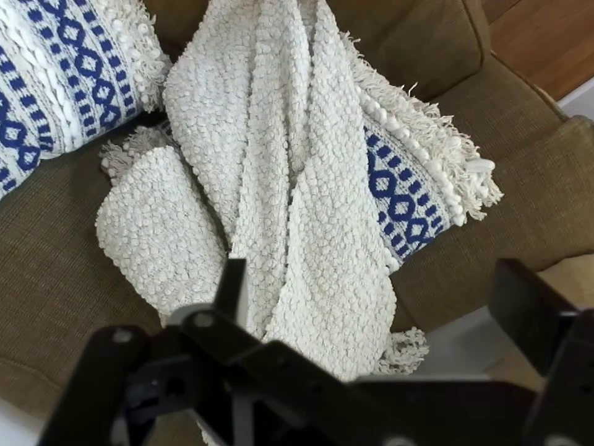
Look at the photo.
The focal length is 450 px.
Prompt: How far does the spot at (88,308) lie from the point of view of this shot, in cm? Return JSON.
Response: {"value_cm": 65.3}

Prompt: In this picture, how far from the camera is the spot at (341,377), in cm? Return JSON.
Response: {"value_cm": 62.6}

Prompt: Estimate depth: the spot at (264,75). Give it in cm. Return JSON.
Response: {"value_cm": 65.6}

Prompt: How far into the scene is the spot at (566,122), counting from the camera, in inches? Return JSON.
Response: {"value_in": 26.3}

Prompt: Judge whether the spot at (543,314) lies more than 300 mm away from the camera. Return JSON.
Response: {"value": false}

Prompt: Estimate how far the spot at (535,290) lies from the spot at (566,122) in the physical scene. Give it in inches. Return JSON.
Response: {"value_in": 25.2}

